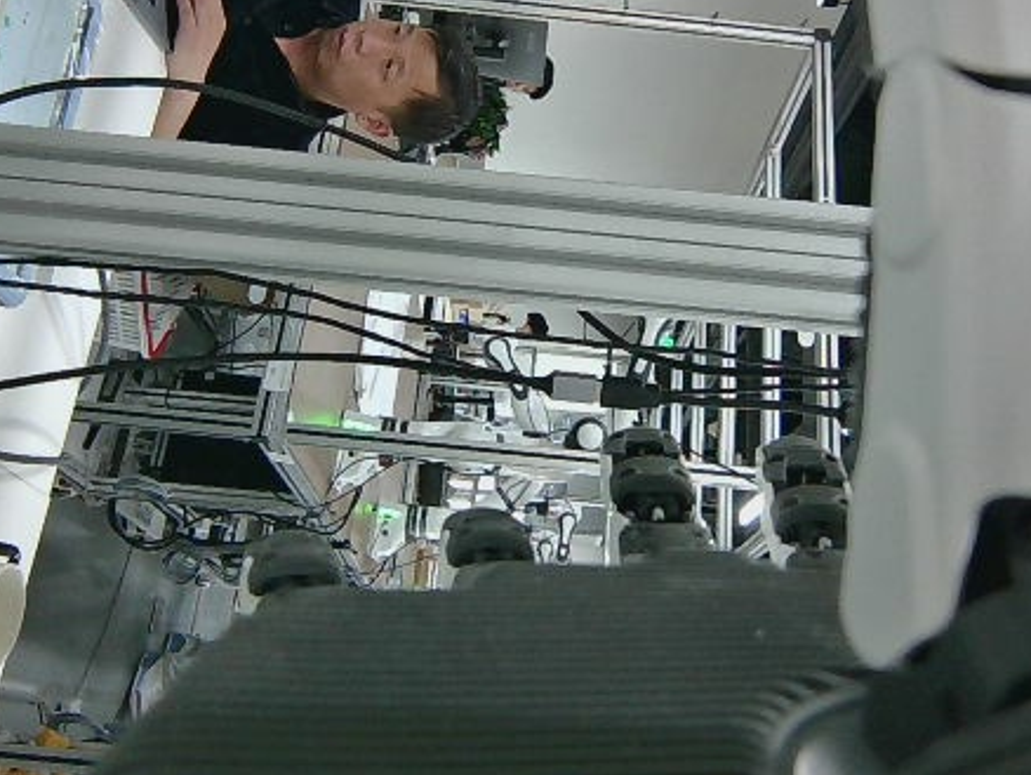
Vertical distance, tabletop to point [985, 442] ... 10.4 in
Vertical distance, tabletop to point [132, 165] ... 0.0 in
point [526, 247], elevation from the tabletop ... 7.9 in
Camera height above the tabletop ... 9.4 in
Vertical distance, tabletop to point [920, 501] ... 10.3 in
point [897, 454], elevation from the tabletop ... 10.2 in
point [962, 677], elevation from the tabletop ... 10.4 in
